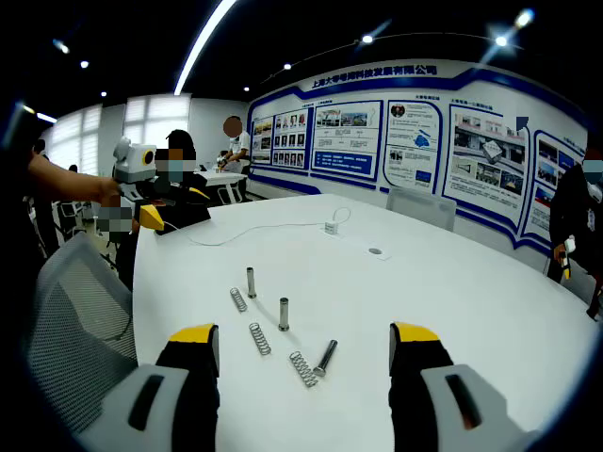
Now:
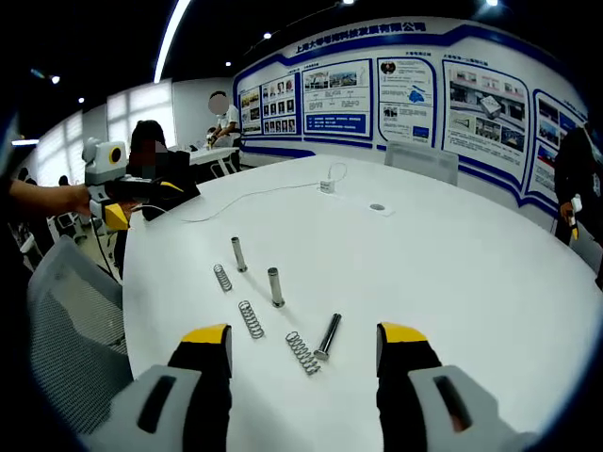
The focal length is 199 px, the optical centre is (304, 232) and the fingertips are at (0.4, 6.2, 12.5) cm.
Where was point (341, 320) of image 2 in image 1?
[337, 346]
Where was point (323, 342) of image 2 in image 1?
[321, 361]
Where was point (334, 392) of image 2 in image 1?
[330, 404]
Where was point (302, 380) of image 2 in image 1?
[302, 393]
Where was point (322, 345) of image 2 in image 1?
[320, 364]
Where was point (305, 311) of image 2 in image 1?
[307, 335]
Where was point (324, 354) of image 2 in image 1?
[322, 371]
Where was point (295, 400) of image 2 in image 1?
[295, 408]
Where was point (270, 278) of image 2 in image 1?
[281, 306]
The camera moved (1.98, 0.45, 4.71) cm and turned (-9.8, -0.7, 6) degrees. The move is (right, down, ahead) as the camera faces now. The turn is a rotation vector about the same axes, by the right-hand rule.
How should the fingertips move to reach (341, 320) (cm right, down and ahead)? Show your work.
Match in image 1: (337, 346)
Lens distortion: too large to triangulate
Estimated depth ~ 21.9 cm
Right of the camera ~ 4.4 cm
Down from the camera ~ 10.6 cm
Offset = (right, down, depth) - fingertips = (4.4, 10.6, 21.9) - (0.4, 6.2, 12.5) = (4.0, 4.4, 9.4) cm
Between the fingers? no
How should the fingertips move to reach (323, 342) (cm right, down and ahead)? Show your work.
Match in image 1: (321, 361)
Lens distortion: too large to triangulate
Estimated depth ~ 18.8 cm
Right of the camera ~ 2.0 cm
Down from the camera ~ 11.7 cm
Offset = (right, down, depth) - fingertips = (2.0, 11.7, 18.8) - (0.4, 6.2, 12.5) = (1.6, 5.5, 6.3) cm
Between the fingers? no
